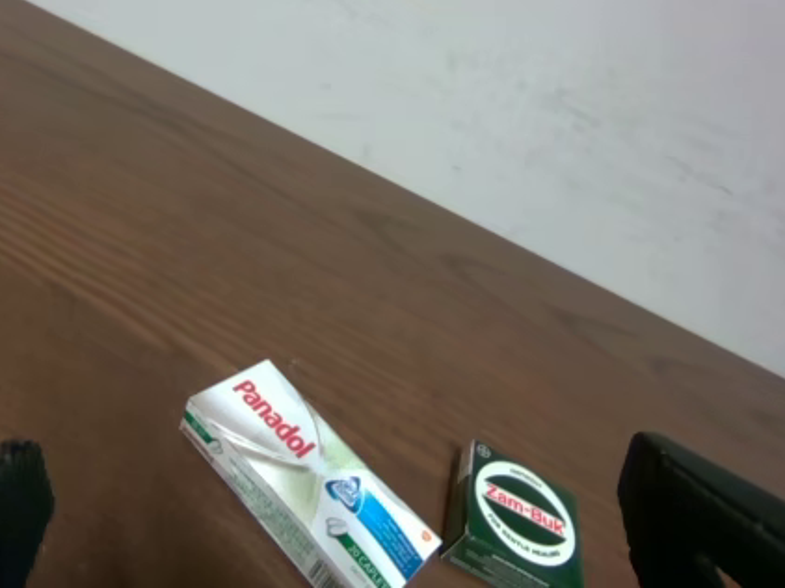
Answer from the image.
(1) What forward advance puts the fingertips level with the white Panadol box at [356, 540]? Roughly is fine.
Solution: 10 centimeters
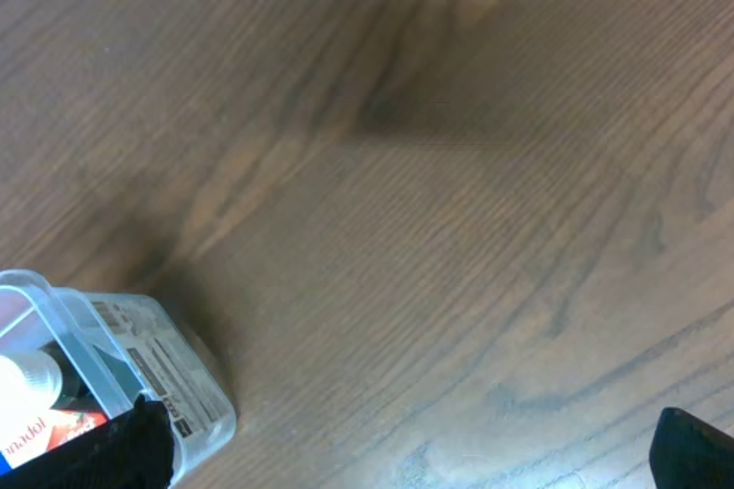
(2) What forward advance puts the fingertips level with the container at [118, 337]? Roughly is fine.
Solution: 14 centimeters
